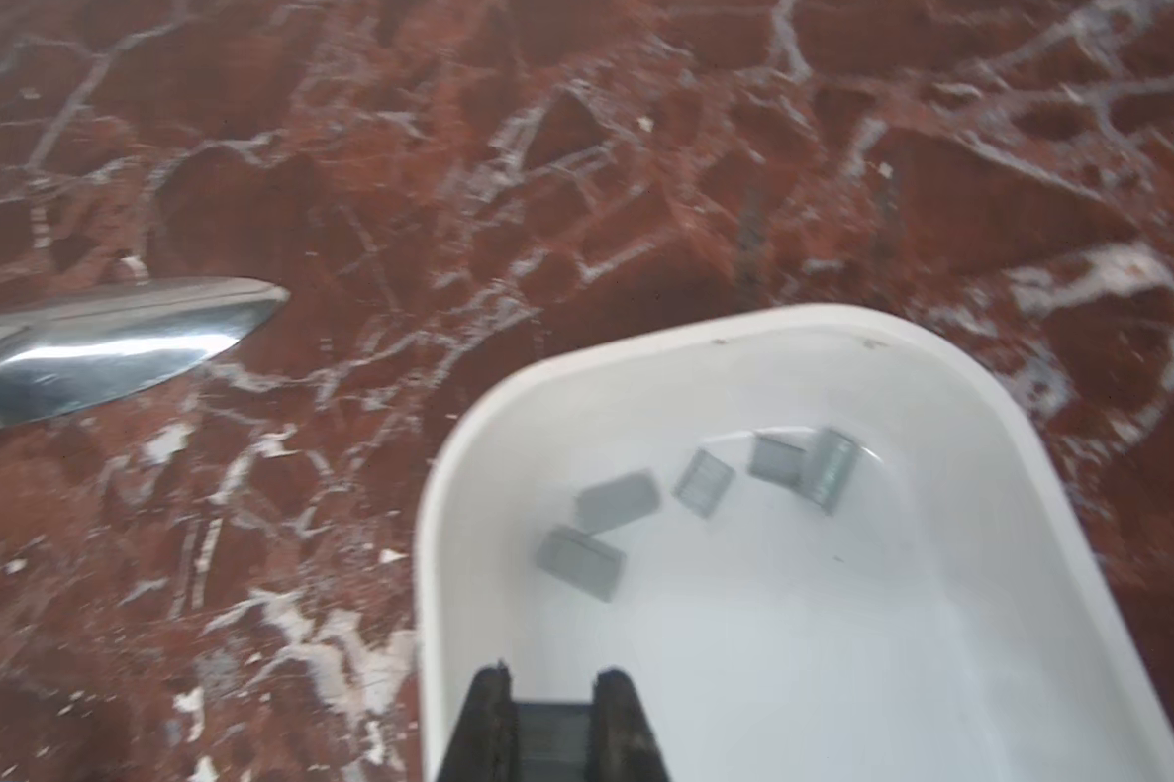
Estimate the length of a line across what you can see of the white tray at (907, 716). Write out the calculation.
Actual span ≈ 16.5 cm
Edges: (417, 606), (1114, 606)
Span in pixels = 1114 - 417 = 697 px
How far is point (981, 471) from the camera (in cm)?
17.9
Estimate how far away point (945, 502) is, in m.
0.198
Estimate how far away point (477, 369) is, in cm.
27.8
